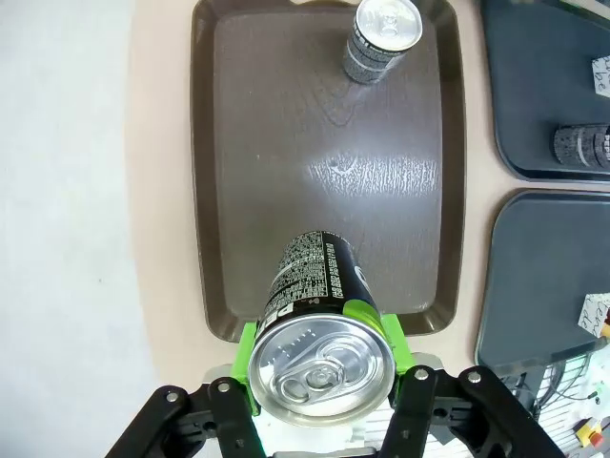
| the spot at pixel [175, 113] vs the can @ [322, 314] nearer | can @ [322, 314] |
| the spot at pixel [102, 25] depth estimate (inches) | 14.4 |
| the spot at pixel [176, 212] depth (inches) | 14.6 |
